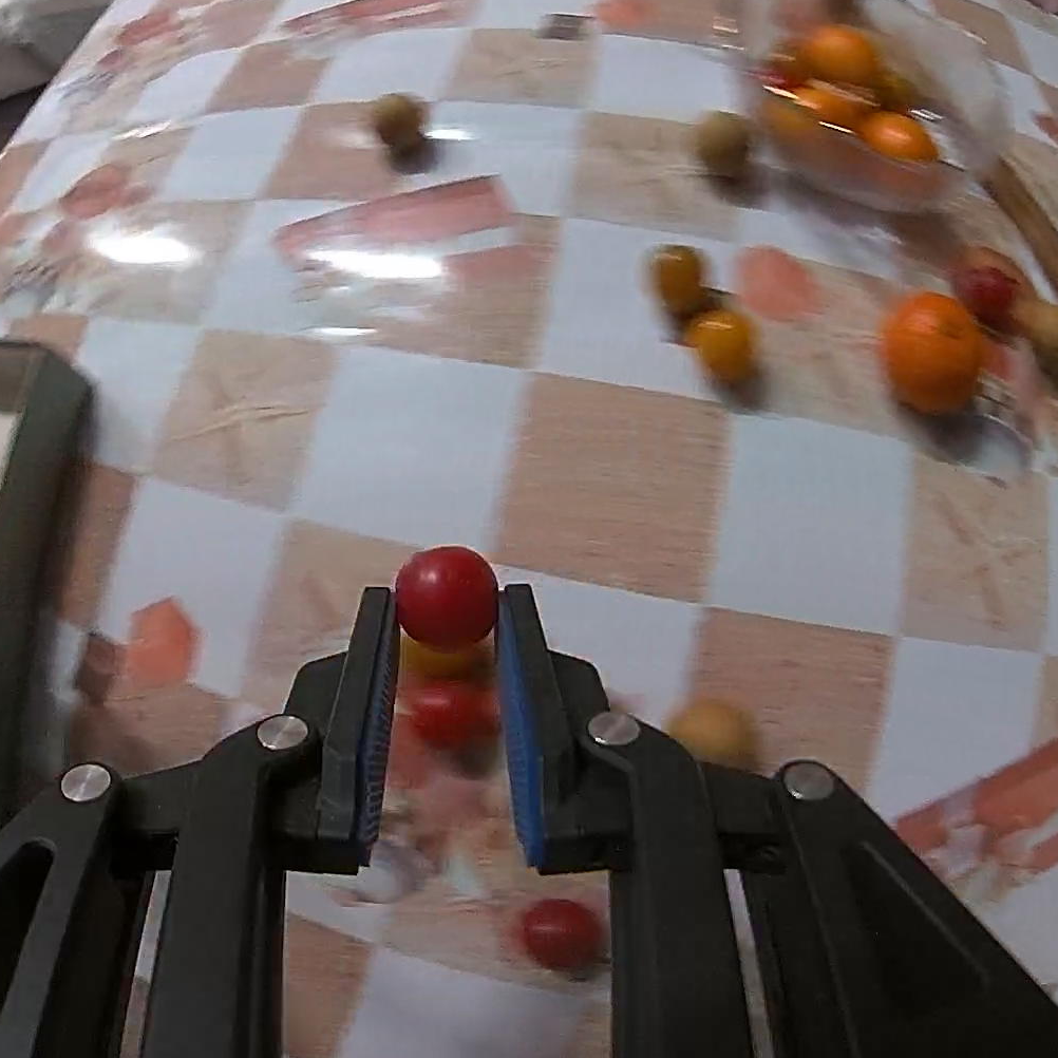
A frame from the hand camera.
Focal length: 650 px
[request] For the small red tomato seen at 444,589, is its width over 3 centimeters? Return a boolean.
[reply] False
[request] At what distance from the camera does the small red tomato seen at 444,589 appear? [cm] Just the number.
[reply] 11.4
